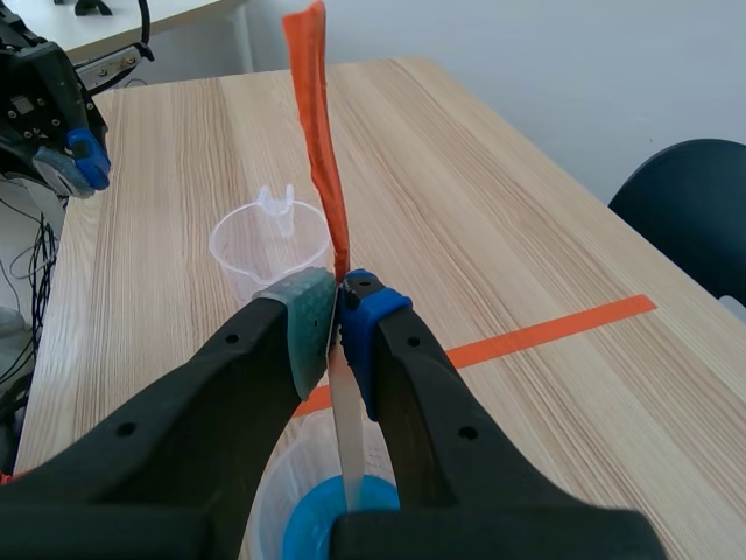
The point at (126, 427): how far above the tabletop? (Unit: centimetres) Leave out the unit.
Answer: 25.3
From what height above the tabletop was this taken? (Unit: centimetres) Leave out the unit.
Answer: 31.5
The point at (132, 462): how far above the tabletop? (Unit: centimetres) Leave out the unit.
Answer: 25.7
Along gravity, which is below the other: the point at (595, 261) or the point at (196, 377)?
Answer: point at (595, 261)
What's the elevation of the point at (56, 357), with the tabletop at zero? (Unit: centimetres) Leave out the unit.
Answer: 0.0
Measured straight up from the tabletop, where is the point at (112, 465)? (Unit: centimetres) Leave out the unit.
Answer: 25.8
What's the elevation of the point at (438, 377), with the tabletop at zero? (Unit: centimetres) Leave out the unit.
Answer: 24.8
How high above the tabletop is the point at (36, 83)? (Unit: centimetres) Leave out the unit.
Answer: 20.9
